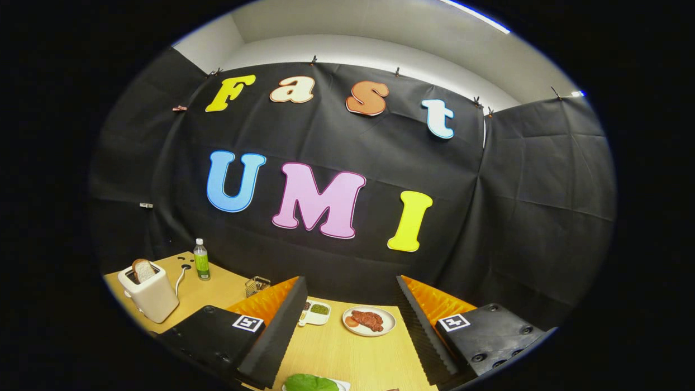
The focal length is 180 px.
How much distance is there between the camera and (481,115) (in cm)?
77.5

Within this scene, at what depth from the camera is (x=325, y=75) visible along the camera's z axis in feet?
2.48

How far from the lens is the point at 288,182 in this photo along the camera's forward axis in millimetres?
727

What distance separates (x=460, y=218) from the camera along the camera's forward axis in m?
0.76

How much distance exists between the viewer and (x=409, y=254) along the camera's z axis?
0.74 meters

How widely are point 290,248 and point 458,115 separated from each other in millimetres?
1130

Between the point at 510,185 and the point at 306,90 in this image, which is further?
the point at 306,90

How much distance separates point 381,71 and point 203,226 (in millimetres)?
1309

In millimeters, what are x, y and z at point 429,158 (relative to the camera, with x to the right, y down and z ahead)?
(367, -197, 756)

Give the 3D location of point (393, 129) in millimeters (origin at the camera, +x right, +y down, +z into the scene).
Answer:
(201, -338, 752)

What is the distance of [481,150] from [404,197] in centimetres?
56.0

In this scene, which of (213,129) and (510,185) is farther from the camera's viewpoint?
(213,129)

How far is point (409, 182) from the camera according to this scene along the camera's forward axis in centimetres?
74.9

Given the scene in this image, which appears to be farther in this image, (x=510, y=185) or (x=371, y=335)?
(x=510, y=185)

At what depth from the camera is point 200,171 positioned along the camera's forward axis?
27.98 inches

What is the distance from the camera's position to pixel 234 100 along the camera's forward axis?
0.73 meters

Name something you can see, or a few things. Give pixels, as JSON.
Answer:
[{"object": "bread slice", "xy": [143, 270]}, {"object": "white tray", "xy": [343, 384]}, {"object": "wooden table", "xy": [355, 353]}]

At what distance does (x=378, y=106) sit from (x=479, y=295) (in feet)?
3.66
